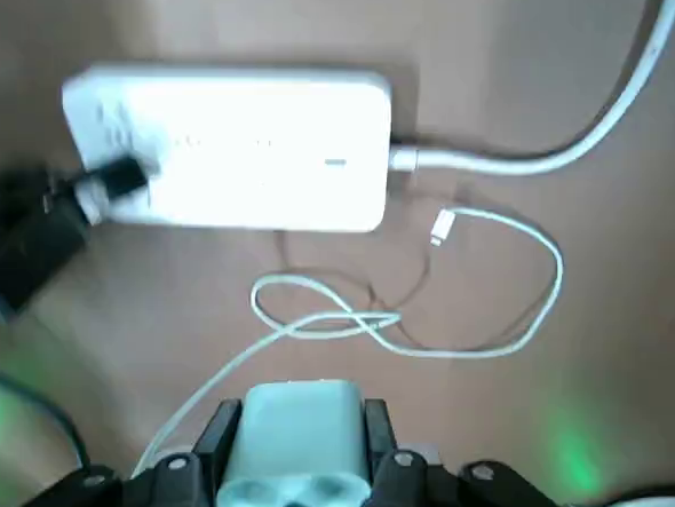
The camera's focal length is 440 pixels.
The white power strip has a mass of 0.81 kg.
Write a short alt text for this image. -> A robot gripper holds a pale teal object near a white power strip and a loosely looped thin cable.
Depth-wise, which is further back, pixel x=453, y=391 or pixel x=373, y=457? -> Pixel x=453, y=391.
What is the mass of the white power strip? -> The white power strip has a mass of 0.81 kg.
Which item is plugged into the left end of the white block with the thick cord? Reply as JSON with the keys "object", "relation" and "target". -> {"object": "black plug", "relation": "in", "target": "white power strip"}
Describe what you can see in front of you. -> A white power strip with rounded corners lies on a brownish surface, with a thick white cord leaving its right end and a black plug at its left end. Below it, a thin pale cable lies in loose loops, ending in a small connector. My black gripper holds a pale teal object at the bottom of the view, and there are green glows on the surface.
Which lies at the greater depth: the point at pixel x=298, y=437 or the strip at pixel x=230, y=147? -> The strip.
